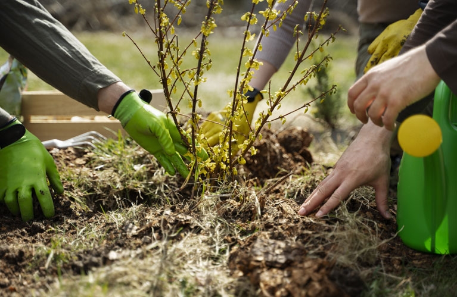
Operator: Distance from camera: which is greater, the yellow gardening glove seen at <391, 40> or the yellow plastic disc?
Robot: yellow gardening glove
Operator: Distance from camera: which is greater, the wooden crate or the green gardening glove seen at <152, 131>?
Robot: wooden crate
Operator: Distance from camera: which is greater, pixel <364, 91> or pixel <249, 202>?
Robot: pixel <249, 202>
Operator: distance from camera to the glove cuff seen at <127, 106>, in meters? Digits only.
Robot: 1.34
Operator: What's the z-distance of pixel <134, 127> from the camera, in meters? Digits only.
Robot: 1.34
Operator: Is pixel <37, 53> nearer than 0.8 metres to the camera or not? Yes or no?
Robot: no
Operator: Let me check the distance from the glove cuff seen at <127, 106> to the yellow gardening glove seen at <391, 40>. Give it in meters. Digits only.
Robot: 0.59
